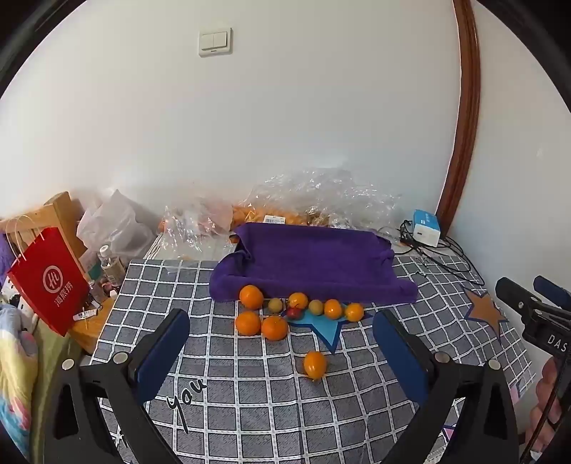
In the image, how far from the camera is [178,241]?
0.465 meters

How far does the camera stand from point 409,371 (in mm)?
67

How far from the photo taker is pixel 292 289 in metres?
0.380

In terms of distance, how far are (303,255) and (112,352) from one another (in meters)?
0.440

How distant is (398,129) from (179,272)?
72.0cm

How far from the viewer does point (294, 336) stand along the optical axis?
0.328 m

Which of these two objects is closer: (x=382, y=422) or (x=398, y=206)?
(x=382, y=422)

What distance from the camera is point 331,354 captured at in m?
0.301

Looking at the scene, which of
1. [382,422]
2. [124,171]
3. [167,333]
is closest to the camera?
[167,333]

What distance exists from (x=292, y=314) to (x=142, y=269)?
13.05 inches

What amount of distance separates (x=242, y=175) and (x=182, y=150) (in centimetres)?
20.0

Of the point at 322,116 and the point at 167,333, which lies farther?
the point at 322,116

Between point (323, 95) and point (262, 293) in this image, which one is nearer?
point (262, 293)

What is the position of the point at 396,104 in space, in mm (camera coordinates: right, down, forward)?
(341, -430, 494)

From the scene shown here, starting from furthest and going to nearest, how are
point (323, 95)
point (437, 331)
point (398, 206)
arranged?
point (398, 206) → point (323, 95) → point (437, 331)

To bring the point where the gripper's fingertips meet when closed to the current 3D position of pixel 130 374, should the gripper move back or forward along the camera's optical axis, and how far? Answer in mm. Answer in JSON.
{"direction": "back", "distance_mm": 77}

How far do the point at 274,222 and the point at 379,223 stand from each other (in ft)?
1.054

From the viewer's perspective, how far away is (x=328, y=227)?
56.6cm

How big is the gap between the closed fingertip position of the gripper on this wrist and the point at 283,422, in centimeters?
20.2

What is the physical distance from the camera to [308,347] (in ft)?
1.021

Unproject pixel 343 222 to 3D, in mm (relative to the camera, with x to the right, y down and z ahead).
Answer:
(161, -66, 574)

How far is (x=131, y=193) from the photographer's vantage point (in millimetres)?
598

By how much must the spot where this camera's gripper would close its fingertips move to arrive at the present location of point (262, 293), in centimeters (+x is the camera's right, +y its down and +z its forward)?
(-3.7, 4.8, 25.4)

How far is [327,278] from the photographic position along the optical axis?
0.439 metres

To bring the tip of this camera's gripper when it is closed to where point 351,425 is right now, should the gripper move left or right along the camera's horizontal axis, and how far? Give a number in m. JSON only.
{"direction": "right", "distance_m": 0.089}

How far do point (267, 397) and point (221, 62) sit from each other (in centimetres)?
72.4

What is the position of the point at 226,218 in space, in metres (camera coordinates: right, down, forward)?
(-0.142, -0.071, 0.534)
